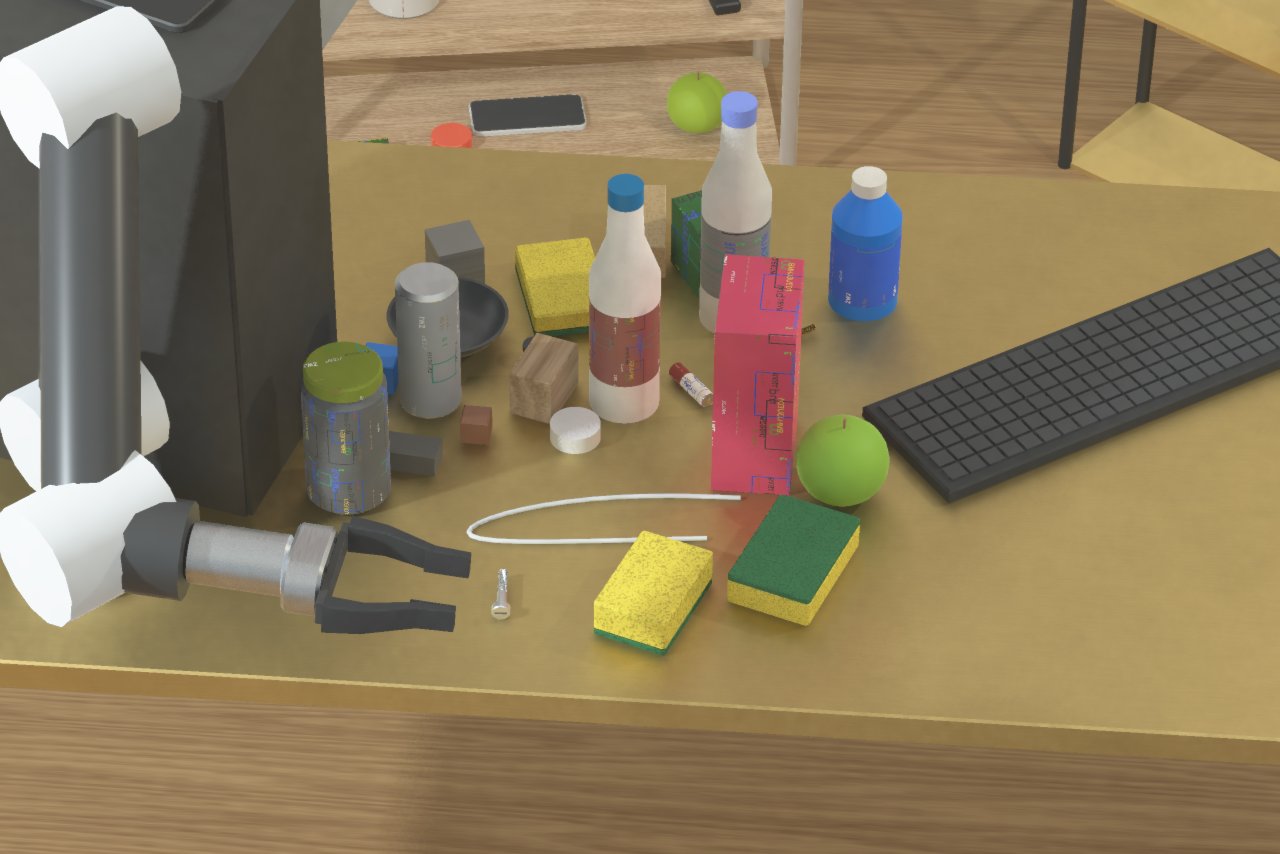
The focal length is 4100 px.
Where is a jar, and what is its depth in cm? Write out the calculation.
Position in the image: (345, 428)
Opposite edges: (303, 430), (388, 425)
Span in pixels = √((388 − 303)² + (430 − 425)²) = 85 px
Physical span ≈ 6.9 cm
Distance = focal length × physical span / span in pixels = 4100 × 6.9 / 85 = 332.8 cm
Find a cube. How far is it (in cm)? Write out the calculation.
Position in the image: (456, 249)
Opposite edges: (425, 252), (483, 252)
Span in pixels = 483 − 425 = 58 px
Physical span ≈ 5.1 cm
Distance = focal length × physical span / span in pixels = 4100 × 5.1 / 58 = 360.5 cm
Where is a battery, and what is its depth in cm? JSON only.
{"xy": [691, 384], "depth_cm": 350.3}
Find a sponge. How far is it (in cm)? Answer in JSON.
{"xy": [556, 285], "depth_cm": 358.5}
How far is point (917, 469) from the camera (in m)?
3.433
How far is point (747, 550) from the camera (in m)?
3.317
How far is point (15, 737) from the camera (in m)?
4.267
